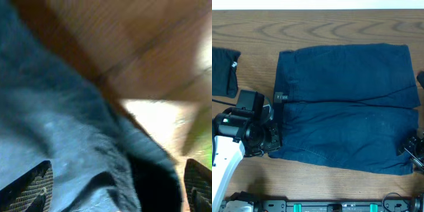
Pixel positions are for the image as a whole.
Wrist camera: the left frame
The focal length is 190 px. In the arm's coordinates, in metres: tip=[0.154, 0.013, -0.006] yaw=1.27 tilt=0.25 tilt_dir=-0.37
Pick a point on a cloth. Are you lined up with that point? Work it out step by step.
Cloth: pixel (19, 106)
Where the gripper would land: (117, 161)
Error right in the picture ≈ -0.042 m
Error up in the picture ≈ 0.035 m
Picture right, in the arm's axes = (cos(yaw), sin(yaw)) = (cos(1.27), sin(1.27)) = (0.296, 0.955)
Picture up, in the arm's axes = (-sin(yaw), cos(yaw)) = (-0.955, 0.296)
Move = error right * picture right + error up * picture up = -0.042 * (0.296, 0.955) + 0.035 * (-0.955, 0.296) = (-0.046, -0.030) m
Target = tip + move = (0.154, 0.013) + (-0.046, -0.030) = (0.108, -0.017) m
Length of the move = sqrt((-0.046)^2 + (-0.030)^2) = 0.055 m
Lined up (within 0.02 m)? 0.055 >= 0.02, so no
